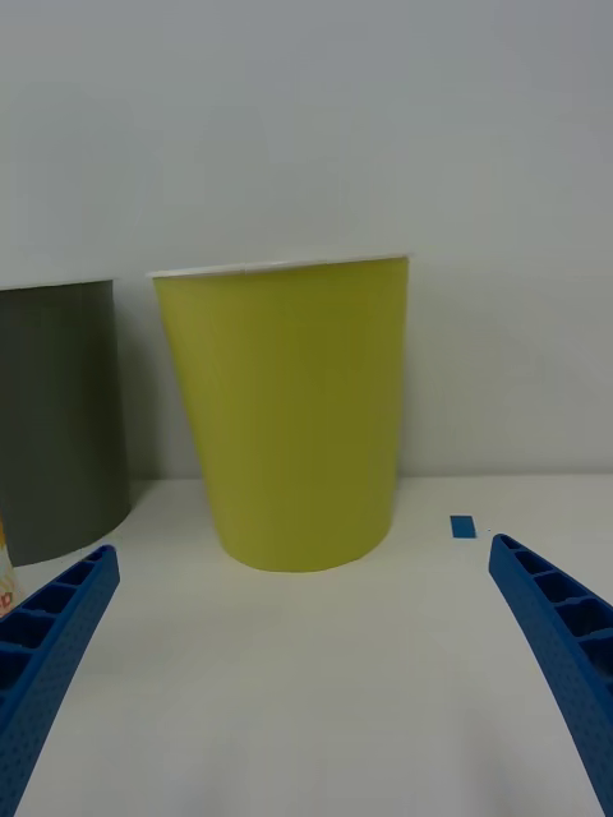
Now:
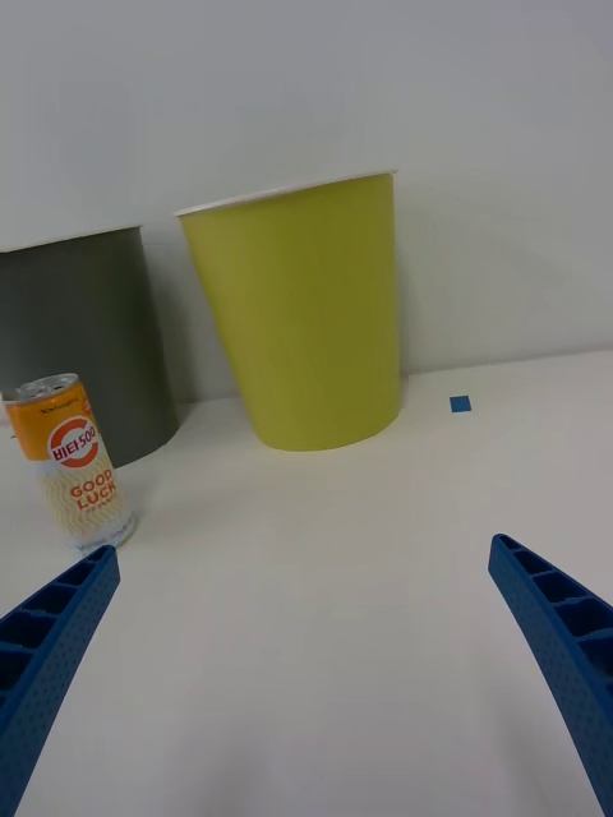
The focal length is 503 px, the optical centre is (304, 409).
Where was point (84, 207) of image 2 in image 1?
[56, 251]
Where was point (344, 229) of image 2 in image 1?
[349, 316]
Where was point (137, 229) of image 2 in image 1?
[108, 282]
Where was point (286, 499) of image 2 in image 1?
[244, 644]
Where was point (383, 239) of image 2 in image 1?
[393, 330]
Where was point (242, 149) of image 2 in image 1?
[240, 210]
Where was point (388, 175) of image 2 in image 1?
[405, 259]
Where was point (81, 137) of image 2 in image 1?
[61, 176]
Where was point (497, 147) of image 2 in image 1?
[522, 240]
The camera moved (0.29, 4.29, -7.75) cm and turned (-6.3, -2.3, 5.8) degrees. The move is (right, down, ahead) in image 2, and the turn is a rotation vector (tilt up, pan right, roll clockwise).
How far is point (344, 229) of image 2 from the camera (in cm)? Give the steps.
Match in image 1: (349, 316)
Lens distortion: small
Without the rotation = (349, 316) rotated by (6.3, 2.3, -5.8) degrees = (358, 252)
Disparity in y = 252 - 229 = 23 px
Pixels from centre = 252 - 409 = -157 px
Depth = (focal length * move down - pixels from centre * move ahead) / disparity = (503 * 4.29 - (-157) * (-7.75)) / 23 = (2157.87 - 1216.75) / 23 = 941.12 / 23 = 40.9 cm
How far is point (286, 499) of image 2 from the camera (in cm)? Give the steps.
Match in image 1: (244, 644)
Lens distortion: small
Without the rotation = (244, 644) rotated by (6.3, 2.3, -5.8) degrees = (287, 583)
Disparity in y = 583 - 499 = 84 px
Pixels from centre = 583 - 409 = 174 px
Depth = (focal length * move down - pixels from centre * move ahead) / disparity = (503 * 4.29 - 174 * (-7.75)) / 84 = (2157.87 - (-1348.5)) / 84 = 3506.37 / 84 = 41.7 cm
